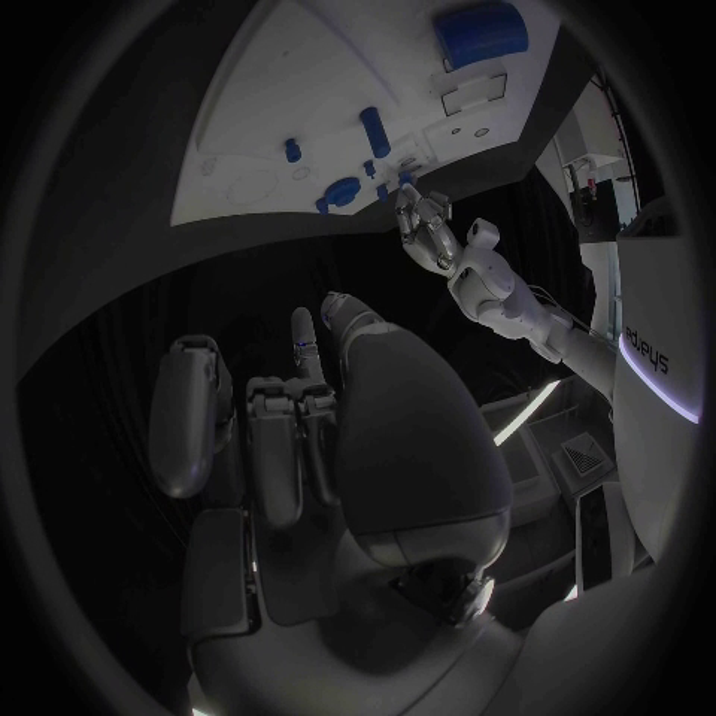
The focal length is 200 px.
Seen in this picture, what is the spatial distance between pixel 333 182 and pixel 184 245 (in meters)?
0.244

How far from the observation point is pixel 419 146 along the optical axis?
0.229 metres

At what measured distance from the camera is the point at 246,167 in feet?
0.520

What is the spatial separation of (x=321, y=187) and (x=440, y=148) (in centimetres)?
20.2

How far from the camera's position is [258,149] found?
129 mm

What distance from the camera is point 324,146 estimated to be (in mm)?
169

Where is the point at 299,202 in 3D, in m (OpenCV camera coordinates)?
(-0.087, -0.206, 0.291)

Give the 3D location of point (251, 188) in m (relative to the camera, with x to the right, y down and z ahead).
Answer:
(-0.122, -0.165, 0.196)

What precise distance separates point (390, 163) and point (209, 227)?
28.5 cm

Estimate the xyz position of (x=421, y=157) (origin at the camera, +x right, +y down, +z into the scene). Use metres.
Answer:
(0.115, -0.265, 0.261)

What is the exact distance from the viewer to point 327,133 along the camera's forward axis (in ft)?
0.487

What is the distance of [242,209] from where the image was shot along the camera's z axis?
0.747 ft

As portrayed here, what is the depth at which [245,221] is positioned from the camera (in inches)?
10.81

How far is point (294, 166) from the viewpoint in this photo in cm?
19.1

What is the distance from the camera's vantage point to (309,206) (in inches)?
12.89
